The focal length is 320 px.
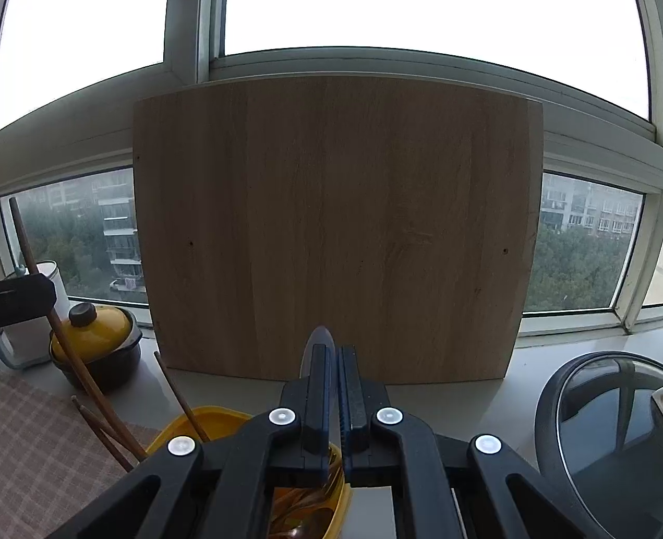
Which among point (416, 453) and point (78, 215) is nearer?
point (416, 453)

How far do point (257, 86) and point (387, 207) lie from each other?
0.704 ft

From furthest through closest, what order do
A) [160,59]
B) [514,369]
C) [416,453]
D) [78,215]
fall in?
[78,215], [514,369], [160,59], [416,453]

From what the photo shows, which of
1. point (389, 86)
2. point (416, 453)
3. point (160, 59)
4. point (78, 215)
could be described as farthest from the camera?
point (78, 215)

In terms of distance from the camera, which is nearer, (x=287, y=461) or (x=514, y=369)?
(x=287, y=461)

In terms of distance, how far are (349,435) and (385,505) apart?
11.47 inches

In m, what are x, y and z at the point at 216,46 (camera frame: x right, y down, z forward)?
(-0.172, -0.335, 0.373)

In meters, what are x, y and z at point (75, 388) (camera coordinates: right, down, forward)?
(-0.420, 0.197, 0.375)

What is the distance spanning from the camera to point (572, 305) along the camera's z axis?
545 millimetres

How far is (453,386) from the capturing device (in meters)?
0.438

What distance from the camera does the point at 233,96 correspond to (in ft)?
1.095

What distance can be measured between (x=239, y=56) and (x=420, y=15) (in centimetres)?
28.4

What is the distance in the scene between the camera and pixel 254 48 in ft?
1.284

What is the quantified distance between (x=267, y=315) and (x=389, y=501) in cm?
27.9

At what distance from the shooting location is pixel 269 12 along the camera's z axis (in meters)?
0.367

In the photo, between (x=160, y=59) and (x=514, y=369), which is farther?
(x=514, y=369)

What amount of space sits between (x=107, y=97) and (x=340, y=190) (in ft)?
1.307

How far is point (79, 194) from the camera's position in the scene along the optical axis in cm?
48.5

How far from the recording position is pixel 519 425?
0.354 m

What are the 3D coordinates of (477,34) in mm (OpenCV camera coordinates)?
(234, -372, 368)

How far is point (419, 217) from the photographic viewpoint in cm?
37.1

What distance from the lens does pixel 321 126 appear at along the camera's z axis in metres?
0.343

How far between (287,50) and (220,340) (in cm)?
43.2
